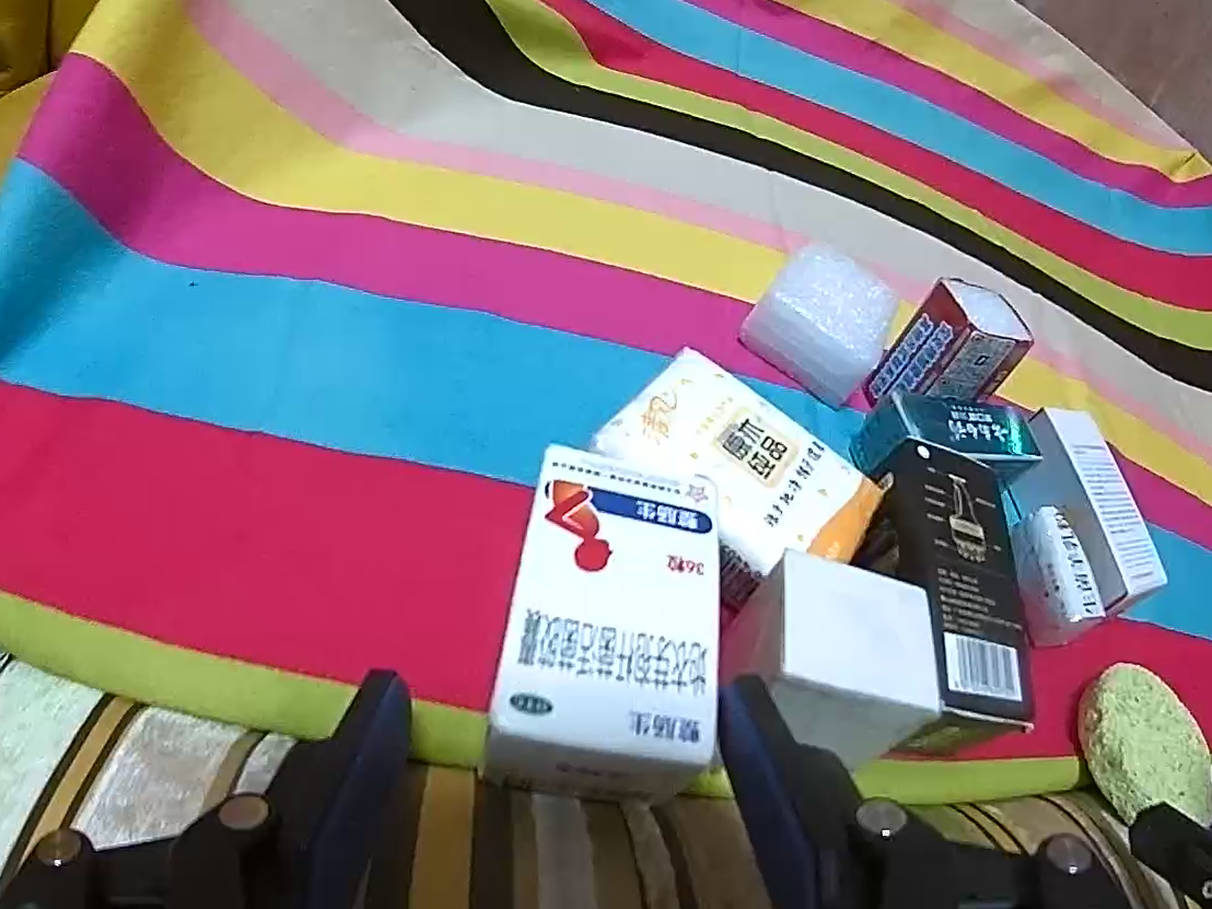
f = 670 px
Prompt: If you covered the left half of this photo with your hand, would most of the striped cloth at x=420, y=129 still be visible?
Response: no

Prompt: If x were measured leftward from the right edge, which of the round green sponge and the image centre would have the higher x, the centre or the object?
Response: the centre

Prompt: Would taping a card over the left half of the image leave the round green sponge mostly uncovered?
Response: yes

